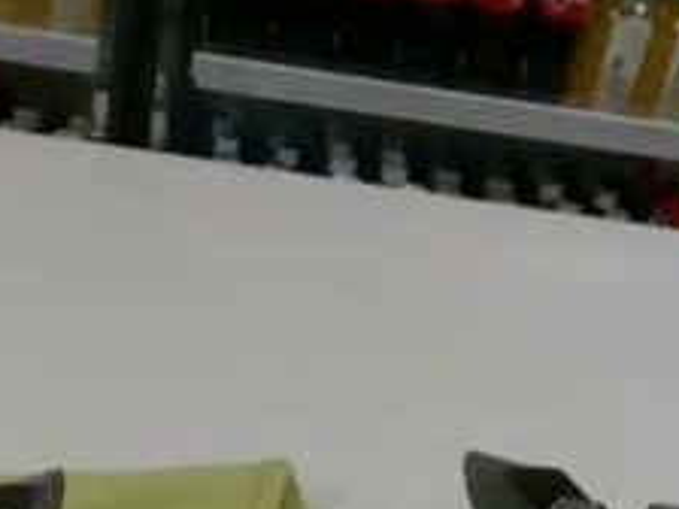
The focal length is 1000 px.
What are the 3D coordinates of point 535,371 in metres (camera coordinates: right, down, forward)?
(0.091, 0.055, 0.481)

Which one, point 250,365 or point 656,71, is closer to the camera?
point 250,365

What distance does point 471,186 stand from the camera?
53.71 inches

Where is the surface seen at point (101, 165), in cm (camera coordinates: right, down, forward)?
(-14.9, -5.5, 60.6)

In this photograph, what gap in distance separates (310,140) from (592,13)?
40.4cm

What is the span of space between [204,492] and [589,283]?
1.007 feet

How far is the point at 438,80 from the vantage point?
3.808 feet

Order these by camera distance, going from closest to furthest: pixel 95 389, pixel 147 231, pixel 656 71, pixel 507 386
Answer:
pixel 95 389
pixel 507 386
pixel 147 231
pixel 656 71

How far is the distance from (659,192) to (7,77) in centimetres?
87.8

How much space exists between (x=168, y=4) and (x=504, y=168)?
58.8 centimetres

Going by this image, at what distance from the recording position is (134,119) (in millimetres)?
1054

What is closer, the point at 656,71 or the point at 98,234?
the point at 98,234

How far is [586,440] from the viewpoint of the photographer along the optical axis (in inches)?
17.14

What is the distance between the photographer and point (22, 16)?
1111 mm

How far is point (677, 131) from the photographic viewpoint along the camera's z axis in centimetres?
115.6

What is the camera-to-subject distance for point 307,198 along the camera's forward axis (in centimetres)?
61.7

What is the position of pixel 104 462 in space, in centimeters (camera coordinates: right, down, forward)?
(-8.7, 7.6, 35.9)

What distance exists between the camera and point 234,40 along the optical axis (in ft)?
3.706

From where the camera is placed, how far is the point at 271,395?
419 millimetres

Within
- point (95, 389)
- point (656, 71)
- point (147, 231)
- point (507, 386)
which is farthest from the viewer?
point (656, 71)

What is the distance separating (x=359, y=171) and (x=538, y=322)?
790 millimetres

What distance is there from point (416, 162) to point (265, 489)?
3.435ft
